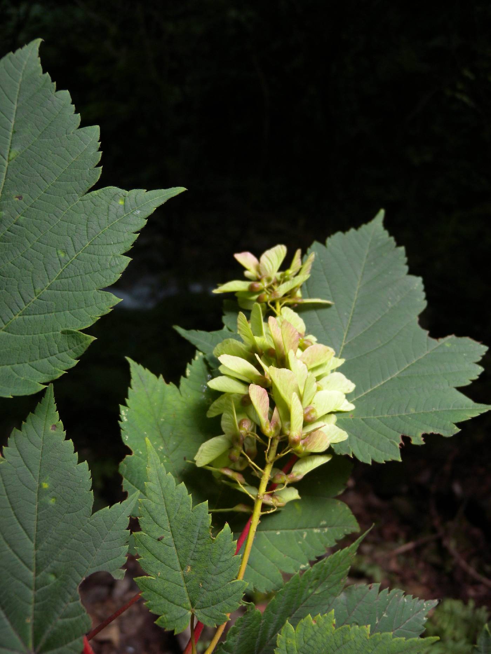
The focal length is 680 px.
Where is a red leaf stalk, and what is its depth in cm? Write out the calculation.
Pixel: (113, 617)
Edge pixels: (83, 652), (141, 592)
Apparent span = √((141 - 83)² + (652 - 592)²) = 83 px
Real span ≈ 2.9 cm
Depth = focal length · real span / apparent span = 680 · 2.9 / 83 = 23.8 cm
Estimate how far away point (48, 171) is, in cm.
25.5
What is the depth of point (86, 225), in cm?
25.6
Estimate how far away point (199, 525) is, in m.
0.231
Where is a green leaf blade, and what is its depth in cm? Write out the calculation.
Pixel: (183, 556)
Edge pixels: (148, 441), (207, 624)
Apparent span = √((207 - 148)² + (624 - 441)²) = 192 px
Real span ≈ 6.5 cm
Depth = focal length · real span / apparent span = 680 · 6.5 / 192 = 23.0 cm
